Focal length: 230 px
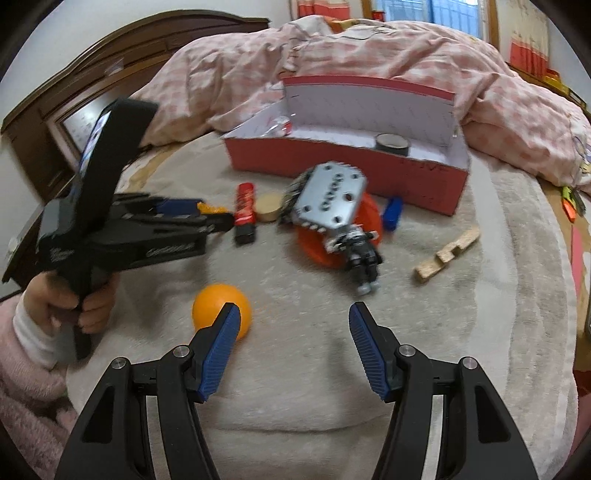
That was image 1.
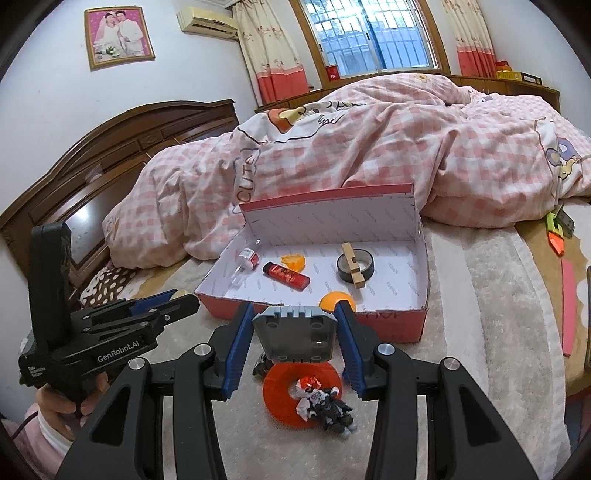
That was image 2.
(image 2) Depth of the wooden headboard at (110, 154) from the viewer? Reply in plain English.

I'd say 83.3cm.

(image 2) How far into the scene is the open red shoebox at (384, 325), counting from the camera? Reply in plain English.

Approximately 18.4cm.

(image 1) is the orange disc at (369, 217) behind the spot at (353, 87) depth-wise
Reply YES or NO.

NO

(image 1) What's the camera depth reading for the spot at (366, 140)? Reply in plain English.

The depth is 28.8cm.

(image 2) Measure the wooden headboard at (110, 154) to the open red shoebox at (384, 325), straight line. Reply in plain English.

I get 137.0cm.

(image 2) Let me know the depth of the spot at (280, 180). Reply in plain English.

The spot at (280, 180) sits about 35.7cm away.

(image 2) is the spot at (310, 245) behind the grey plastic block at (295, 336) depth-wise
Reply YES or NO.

YES

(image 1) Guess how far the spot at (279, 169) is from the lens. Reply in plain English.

Close to 24.9cm.

